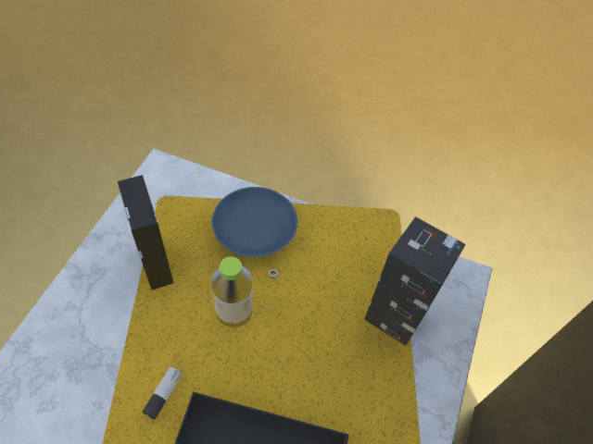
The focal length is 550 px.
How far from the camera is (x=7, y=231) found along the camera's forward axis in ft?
5.292

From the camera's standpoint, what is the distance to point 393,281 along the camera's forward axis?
0.730m

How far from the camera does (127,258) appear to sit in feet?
2.927

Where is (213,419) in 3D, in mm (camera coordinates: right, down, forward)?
(-114, 272, 751)

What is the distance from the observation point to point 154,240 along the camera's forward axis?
0.757m

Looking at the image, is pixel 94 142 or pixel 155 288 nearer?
pixel 155 288

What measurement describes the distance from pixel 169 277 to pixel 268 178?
96.7 cm

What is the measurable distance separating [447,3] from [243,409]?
2.179 meters

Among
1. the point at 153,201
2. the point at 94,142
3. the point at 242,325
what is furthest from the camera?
the point at 94,142

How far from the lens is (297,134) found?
1.906 metres

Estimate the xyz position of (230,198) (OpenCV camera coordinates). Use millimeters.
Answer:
(-115, -41, 947)

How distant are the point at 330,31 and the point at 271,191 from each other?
4.891ft

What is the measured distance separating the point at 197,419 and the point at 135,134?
132.0 cm

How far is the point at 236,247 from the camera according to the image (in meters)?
0.903

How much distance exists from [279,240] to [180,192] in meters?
0.207

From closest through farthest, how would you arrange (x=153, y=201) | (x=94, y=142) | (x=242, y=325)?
(x=242, y=325) → (x=153, y=201) → (x=94, y=142)

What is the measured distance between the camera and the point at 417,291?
713 mm

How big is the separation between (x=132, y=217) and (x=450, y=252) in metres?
0.419

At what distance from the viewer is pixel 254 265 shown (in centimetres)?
89.8

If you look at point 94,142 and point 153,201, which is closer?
point 153,201

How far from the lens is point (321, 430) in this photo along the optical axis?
73.3 centimetres

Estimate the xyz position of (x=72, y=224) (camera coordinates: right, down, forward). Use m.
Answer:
(-0.678, 0.007, 1.641)
